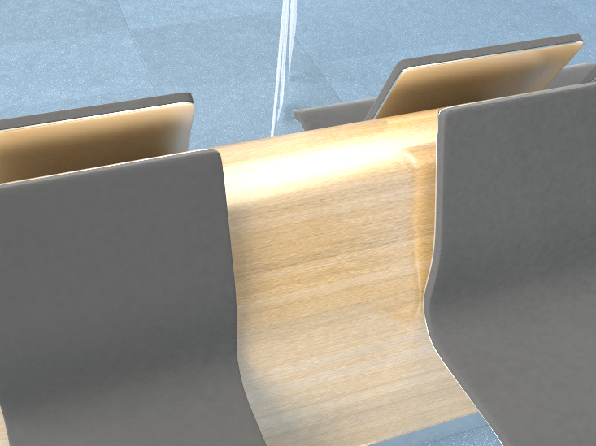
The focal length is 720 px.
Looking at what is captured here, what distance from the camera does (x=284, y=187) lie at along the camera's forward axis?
1.49 metres

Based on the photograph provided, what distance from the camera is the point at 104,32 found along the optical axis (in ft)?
10.9

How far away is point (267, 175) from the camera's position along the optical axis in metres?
1.48

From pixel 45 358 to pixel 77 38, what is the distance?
2.26 metres

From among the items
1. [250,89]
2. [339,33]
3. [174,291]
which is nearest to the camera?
[174,291]

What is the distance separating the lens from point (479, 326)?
175 centimetres

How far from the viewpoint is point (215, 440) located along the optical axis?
4.80 feet

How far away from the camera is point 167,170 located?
1307 mm

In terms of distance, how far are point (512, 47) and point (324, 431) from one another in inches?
40.3

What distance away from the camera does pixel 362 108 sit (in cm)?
232

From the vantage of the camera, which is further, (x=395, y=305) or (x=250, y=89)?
(x=250, y=89)

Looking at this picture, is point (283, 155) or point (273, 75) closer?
point (283, 155)

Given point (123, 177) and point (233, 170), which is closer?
point (123, 177)

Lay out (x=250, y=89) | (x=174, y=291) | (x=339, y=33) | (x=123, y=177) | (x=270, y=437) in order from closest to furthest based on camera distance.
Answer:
1. (x=123, y=177)
2. (x=174, y=291)
3. (x=270, y=437)
4. (x=250, y=89)
5. (x=339, y=33)

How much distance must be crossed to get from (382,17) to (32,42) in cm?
169

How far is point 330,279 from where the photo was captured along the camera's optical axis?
1.62 meters

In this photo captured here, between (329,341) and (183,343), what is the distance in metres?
0.38

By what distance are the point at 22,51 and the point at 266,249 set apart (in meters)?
2.15

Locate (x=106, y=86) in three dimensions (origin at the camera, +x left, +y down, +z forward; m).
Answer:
(0.81, -0.58, 3.00)

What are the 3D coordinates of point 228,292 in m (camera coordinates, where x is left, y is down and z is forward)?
(0.14, 0.14, 1.45)

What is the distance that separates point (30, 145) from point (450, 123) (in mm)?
850

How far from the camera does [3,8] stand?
3.40 metres

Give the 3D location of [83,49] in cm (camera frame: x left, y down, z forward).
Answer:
(96, -78, 319)
